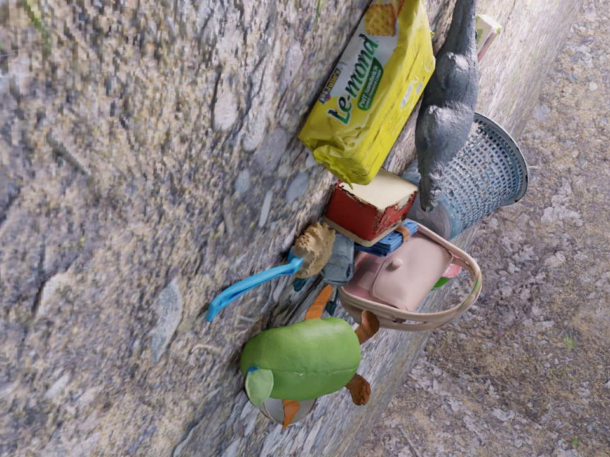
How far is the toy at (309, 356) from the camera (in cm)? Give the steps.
Opposite edges: (250, 402), (375, 316)
Real size across the view ≈ 22.3 cm
Size in the image = √((375 - 250)² + (402 - 316)²) = 152 px
Focal length ≈ 580 px
Distance from the camera = focal length · real size / size in the image = 580 · 22.3 / 152 = 85.1 cm
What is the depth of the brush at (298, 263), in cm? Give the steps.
Opposite edges: (208, 321), (331, 229)
Real size across the view ≈ 19.4 cm
Size in the image = √((331 - 208)² + (321 - 229)²) = 154 px
Distance from the camera = focal length · real size / size in the image = 580 · 19.4 / 154 = 73.1 cm
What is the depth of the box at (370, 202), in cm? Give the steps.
Opposite edges: (388, 171), (353, 240)
Real size across the view ≈ 11.8 cm
Size in the image = √((388 - 353)² + (240 - 171)²) = 77 px
Distance from the camera = focal length · real size / size in the image = 580 · 11.8 / 77 = 88.9 cm
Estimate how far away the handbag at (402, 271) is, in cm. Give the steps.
Opposite edges: (340, 287), (482, 287)
Real size across the view ≈ 23.6 cm
Size in the image = 482 - 340 = 142 px
Distance from the camera = focal length · real size / size in the image = 580 · 23.6 / 142 = 96.4 cm
